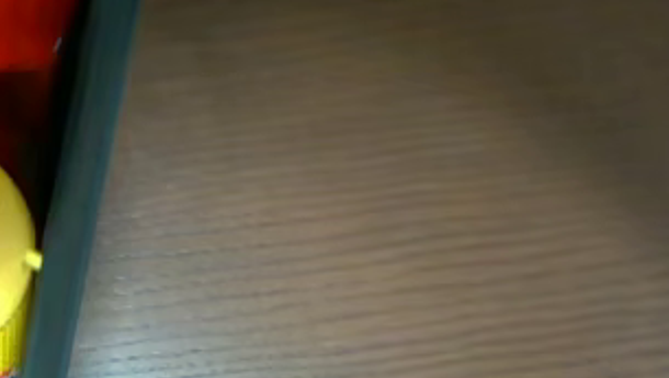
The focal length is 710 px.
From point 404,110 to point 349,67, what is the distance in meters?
0.023

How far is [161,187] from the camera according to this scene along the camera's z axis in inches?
8.69

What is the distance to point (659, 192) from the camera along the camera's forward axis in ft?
0.871

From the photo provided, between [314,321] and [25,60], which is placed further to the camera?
[314,321]

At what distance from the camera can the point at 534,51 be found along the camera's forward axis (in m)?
0.254

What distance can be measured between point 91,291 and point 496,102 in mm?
147

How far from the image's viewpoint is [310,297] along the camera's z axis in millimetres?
234

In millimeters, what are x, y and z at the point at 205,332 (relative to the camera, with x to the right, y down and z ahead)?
(-41, 46, 225)

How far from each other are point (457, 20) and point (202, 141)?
0.307ft

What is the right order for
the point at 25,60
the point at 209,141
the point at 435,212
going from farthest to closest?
the point at 435,212 → the point at 209,141 → the point at 25,60

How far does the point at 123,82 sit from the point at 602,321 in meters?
0.178

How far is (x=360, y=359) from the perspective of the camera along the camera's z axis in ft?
0.781

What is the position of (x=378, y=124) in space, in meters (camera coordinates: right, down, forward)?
(0.013, -0.021, 0.239)

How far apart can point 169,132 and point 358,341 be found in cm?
9.1

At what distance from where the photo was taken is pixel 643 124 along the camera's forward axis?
264 mm

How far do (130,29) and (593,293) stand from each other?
177 millimetres

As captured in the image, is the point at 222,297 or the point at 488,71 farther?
the point at 488,71

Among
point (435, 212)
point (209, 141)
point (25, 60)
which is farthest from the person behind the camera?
point (435, 212)

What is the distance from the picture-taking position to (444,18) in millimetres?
245

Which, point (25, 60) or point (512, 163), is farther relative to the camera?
point (512, 163)

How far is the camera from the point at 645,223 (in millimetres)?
264

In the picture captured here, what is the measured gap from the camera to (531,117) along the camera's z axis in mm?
253

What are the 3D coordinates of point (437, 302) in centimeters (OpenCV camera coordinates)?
(3.3, 3.7, 24.5)
